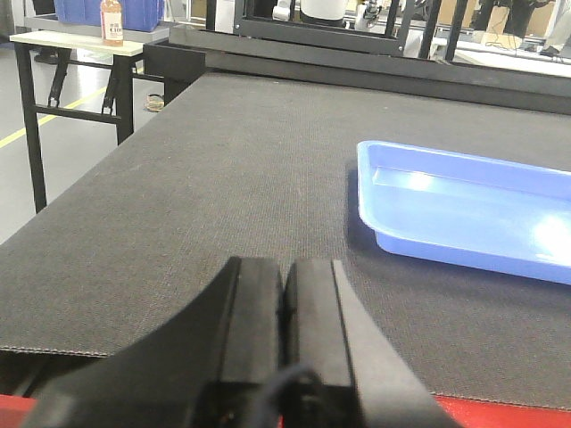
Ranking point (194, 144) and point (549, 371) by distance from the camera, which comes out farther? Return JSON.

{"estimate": "point (194, 144)"}

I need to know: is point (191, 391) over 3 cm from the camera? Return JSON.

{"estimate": true}

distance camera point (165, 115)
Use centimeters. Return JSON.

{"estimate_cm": 70.6}

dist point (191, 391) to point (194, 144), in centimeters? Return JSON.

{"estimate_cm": 54.6}

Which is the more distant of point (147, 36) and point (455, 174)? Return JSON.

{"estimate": "point (147, 36)"}

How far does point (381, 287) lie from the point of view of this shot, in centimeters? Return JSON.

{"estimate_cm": 33.8}

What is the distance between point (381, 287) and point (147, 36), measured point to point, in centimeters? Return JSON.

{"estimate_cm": 119.1}

